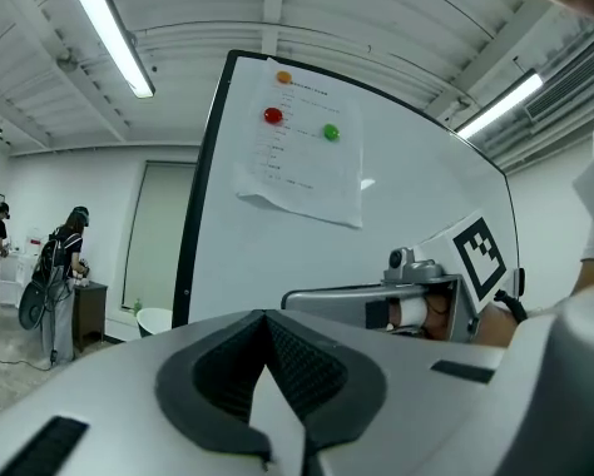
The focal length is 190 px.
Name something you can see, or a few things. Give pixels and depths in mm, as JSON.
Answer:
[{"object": "board", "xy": [414, 202], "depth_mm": 371}]

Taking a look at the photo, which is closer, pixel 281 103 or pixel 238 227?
pixel 238 227

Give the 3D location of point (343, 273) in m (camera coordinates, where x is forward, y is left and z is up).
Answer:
(0.299, -0.074, -0.056)

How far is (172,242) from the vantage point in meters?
2.030

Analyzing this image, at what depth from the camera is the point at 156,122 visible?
179.2 cm

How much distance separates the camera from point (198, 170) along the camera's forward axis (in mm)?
237

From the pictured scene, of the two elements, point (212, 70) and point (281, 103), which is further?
point (212, 70)

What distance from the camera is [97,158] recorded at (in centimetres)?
175.0

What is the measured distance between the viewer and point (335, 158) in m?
0.317

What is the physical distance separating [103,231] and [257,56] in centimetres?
287.3

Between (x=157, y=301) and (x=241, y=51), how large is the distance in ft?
8.390

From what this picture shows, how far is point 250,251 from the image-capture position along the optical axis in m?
0.253

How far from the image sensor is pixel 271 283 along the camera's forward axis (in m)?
0.259

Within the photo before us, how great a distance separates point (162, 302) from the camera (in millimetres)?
1909

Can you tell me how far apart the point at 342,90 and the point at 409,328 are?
0.450 metres

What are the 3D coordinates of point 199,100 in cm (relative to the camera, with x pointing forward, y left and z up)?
(159.7, 103.6, 153.3)

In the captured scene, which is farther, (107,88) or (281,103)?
(107,88)

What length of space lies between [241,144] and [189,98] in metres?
2.168
